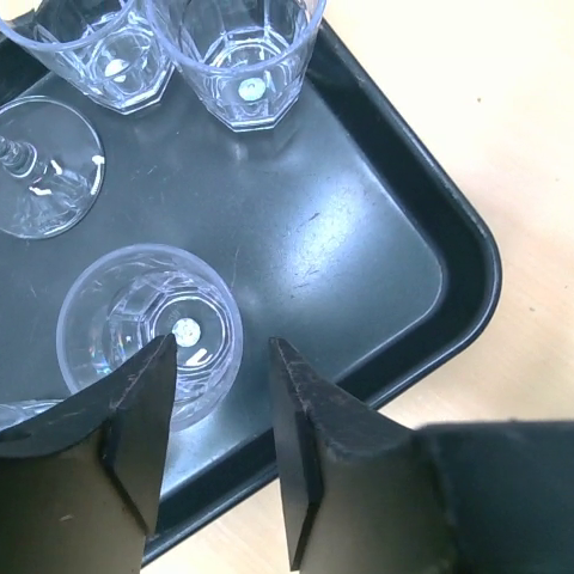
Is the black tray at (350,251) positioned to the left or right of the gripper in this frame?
Right
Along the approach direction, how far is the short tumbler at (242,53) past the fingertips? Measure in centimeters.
14.8 cm
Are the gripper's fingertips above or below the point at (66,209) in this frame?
Below
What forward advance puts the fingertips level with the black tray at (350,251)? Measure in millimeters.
71 mm
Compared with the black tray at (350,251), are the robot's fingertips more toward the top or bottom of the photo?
Bottom
